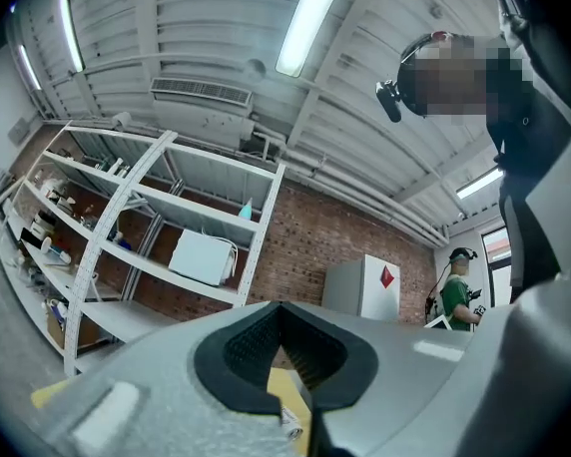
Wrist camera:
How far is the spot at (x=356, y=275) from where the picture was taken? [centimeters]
115.3 centimeters
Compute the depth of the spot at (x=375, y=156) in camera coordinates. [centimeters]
168.1 centimeters
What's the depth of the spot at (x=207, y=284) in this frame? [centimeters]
71.5 centimeters
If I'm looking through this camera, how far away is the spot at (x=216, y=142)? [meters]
1.588 meters
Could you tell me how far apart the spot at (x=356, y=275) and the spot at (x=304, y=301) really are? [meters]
0.612 meters
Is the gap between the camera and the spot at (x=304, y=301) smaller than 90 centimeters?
no
